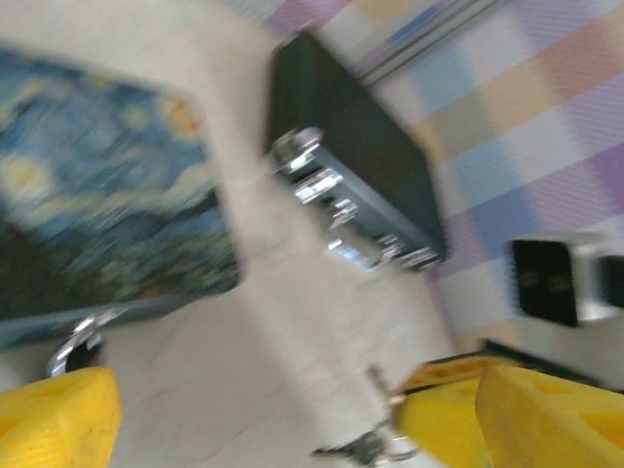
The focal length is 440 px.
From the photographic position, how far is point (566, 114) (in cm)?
63.2

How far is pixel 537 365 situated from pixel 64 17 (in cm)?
38.6

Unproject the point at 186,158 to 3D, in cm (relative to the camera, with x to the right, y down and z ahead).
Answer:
(-7.4, -4.4, 25.4)

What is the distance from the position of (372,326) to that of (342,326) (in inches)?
2.32

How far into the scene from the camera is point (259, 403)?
32.6 cm

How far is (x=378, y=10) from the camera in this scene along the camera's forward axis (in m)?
0.666

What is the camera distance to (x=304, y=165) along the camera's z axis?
42.9 centimetres

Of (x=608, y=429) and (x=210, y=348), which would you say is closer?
(x=608, y=429)

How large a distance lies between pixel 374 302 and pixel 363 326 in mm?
47

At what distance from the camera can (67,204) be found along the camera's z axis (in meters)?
0.186

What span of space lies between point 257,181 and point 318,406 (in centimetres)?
21.3

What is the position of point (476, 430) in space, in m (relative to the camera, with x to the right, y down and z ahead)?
(0.061, 0.073, 0.167)

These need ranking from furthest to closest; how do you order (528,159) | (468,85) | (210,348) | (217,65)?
(468,85) → (528,159) → (217,65) → (210,348)

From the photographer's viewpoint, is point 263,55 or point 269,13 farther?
point 269,13

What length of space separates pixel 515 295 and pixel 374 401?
0.824ft

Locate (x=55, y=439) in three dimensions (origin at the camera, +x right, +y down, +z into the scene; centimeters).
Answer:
(-4.1, 3.3, 6.9)

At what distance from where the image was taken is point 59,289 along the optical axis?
0.171m

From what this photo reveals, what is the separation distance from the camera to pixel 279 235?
42.5cm

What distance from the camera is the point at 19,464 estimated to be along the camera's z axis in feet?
0.200

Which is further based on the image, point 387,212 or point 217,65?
point 387,212

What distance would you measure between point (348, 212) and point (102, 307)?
1.100 feet

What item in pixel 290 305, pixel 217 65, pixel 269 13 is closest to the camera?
pixel 290 305

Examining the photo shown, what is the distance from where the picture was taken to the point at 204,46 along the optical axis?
0.448 meters
